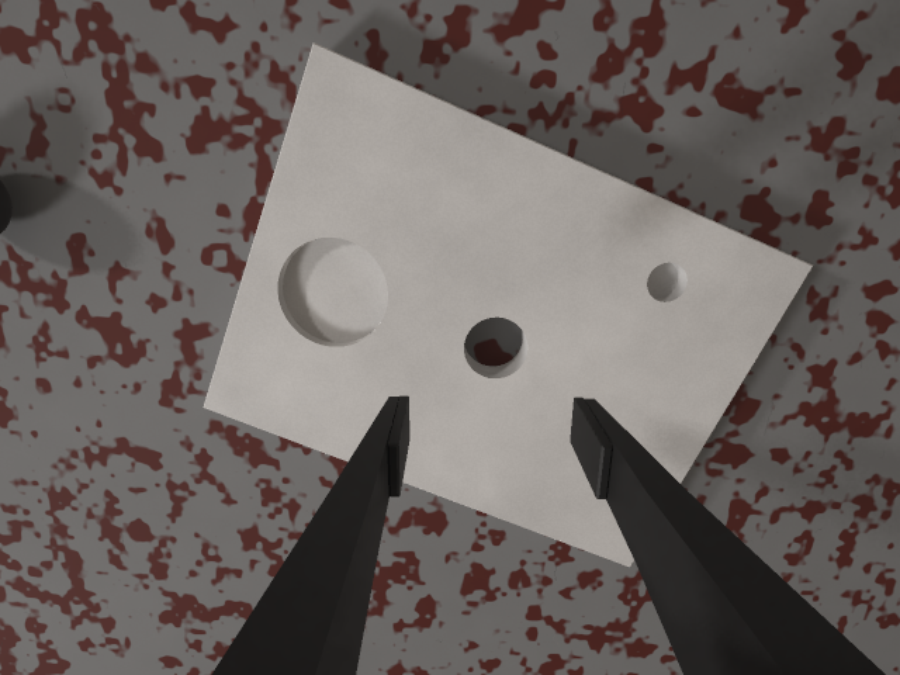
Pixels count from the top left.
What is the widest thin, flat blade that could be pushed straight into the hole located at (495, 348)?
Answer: approx. 23 mm
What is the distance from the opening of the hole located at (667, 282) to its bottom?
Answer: approx. 7 mm
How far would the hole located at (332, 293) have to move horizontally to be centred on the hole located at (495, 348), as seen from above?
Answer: approx. 60 mm
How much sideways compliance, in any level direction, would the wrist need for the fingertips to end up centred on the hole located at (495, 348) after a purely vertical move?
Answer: approx. 6 mm
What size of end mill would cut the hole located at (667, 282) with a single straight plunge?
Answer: approx. 14 mm
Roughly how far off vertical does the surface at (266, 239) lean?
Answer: approx. 90°
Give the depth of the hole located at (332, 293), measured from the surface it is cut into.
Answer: approx. 5 mm
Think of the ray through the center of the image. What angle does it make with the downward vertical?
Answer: approx. 15°
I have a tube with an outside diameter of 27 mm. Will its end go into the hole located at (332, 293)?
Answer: yep
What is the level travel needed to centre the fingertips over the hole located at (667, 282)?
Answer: approx. 69 mm
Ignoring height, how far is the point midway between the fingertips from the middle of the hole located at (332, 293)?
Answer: approx. 57 mm
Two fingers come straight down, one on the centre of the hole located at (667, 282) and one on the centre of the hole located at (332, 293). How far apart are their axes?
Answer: approx. 115 mm
